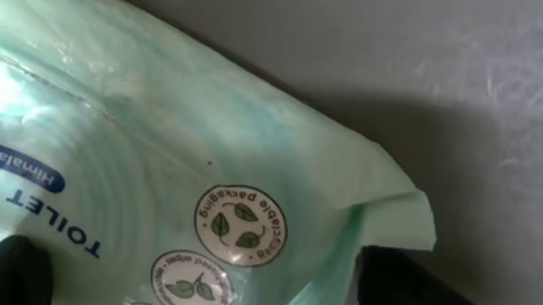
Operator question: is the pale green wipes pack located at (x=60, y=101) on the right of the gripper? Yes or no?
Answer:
No
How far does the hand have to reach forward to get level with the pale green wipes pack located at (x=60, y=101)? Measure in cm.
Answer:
0.6 cm more.
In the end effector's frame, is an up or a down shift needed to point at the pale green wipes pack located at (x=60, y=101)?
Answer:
Go up.
